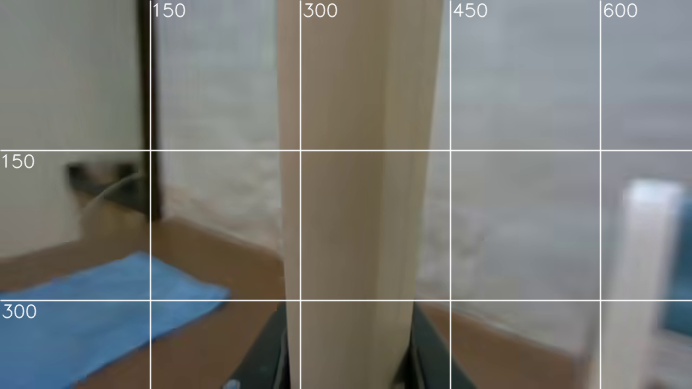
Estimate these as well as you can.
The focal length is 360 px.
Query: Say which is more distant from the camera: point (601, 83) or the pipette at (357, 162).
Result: point (601, 83)
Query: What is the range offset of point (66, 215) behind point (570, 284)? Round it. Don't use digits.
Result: ninety-seven centimetres
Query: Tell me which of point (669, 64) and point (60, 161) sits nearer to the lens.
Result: point (669, 64)
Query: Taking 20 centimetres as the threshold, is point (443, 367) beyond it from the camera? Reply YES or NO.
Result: NO
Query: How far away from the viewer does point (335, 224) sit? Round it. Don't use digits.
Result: six centimetres
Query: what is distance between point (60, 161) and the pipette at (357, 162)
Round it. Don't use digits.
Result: one hundred seventy-five centimetres
